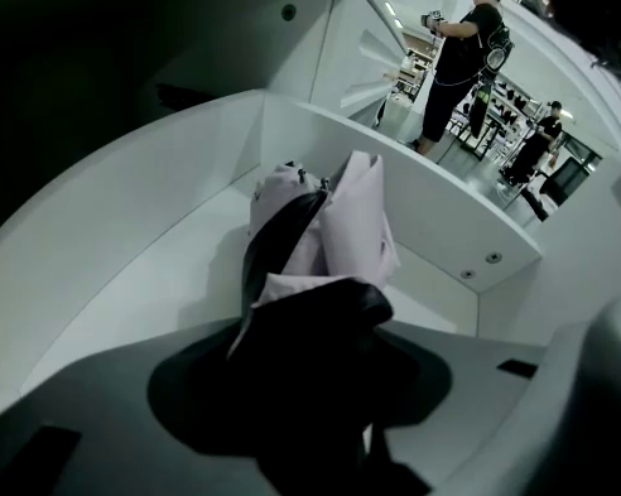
(1) So how far away from us is the surface at (412, 177) in this picture? In m, please. Return JSON.
Solution: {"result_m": 0.184}
(2) How far apart, point to point, are the surface at (143, 250) and the surface at (428, 210)? In m, please. Return JSON.
Solution: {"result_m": 0.318}
(3) Does the surface at (143, 250) or the surface at (428, 210) sit farther from the camera? Return JSON.
Solution: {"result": "surface at (428, 210)"}
